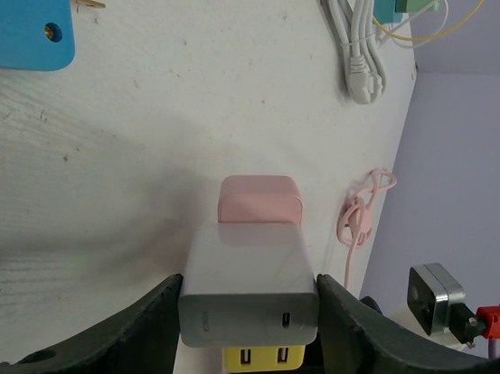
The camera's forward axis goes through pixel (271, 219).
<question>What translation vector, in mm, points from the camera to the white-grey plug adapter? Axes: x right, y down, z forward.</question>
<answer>[-8, 27, 126]</answer>
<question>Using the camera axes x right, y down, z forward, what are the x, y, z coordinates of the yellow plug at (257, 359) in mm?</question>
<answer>[-7, 67, 168]</answer>
